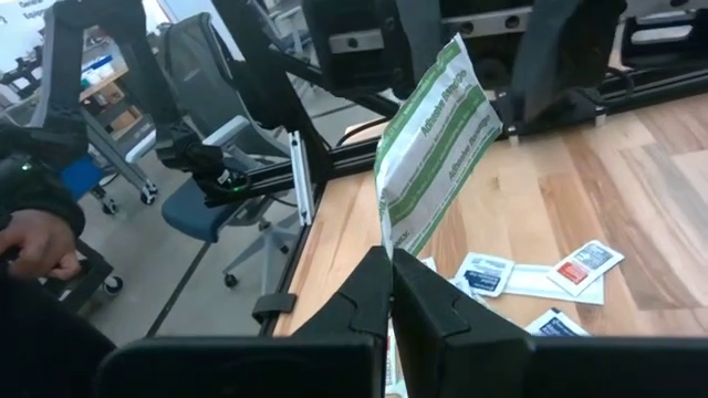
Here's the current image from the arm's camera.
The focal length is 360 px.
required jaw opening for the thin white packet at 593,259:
3.0 cm
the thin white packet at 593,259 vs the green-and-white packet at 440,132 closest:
The green-and-white packet
